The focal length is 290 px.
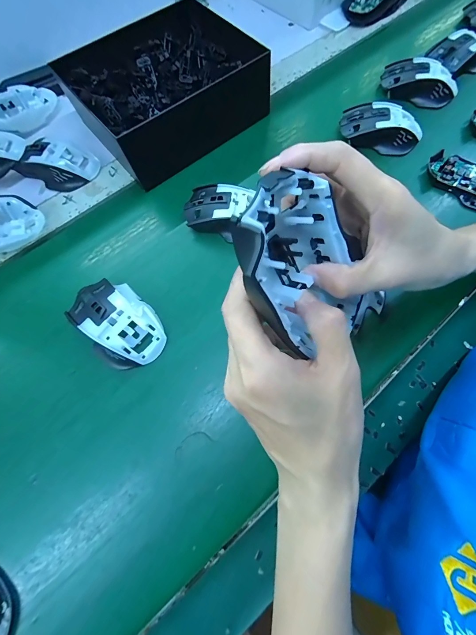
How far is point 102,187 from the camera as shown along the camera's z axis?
39.9 cm

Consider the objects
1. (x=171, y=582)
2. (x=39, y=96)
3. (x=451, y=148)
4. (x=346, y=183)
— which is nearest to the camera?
(x=346, y=183)

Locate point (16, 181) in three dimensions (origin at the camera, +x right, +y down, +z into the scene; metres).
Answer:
(-0.307, -0.195, 0.411)

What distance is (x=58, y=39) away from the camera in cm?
59.3

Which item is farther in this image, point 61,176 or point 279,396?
point 61,176

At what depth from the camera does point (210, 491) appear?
0.30 m

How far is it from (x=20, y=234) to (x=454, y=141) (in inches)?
23.83

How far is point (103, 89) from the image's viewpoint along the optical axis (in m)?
0.38

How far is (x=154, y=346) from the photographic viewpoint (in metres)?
0.32

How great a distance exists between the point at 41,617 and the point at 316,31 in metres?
0.83

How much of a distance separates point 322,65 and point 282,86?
90mm

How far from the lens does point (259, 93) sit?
0.38m

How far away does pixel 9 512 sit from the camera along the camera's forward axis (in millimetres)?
306

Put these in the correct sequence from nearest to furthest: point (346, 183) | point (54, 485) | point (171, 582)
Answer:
point (346, 183) → point (171, 582) → point (54, 485)

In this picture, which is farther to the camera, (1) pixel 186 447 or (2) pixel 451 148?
(2) pixel 451 148

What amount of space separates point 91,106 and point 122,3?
46.8cm

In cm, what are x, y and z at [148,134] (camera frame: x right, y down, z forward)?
(-10.2, -21.4, 32.3)

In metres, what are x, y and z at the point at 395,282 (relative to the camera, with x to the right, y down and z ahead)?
(0.094, -0.022, 0.164)

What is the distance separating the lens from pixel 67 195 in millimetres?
398

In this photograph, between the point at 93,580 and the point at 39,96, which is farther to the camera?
the point at 39,96

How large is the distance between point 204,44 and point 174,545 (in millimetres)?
624

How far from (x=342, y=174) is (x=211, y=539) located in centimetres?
31.5

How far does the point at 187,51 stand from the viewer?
0.39 meters
